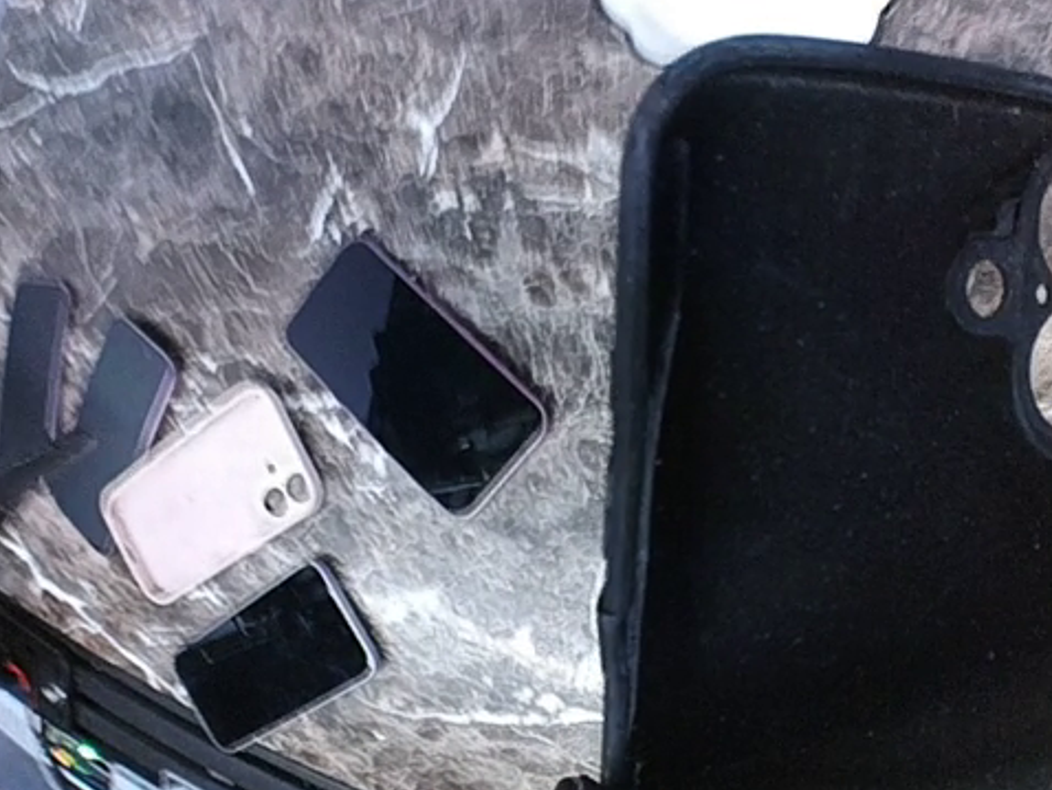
If the picture were mirrored top-to-bottom, would the phone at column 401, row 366 then sit nearer the top edge than the marble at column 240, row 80?

yes

Stitching this image onto the left end of a panorama, would the marble sit nearer the stitch line than the far edge?

no

From the camera's view, which side of the phone faces away from the marble, left or right, so a sideways reach there won't hit the marble?

right

Suppose the image is a map with north at the top. Is the phone north of the marble?

no

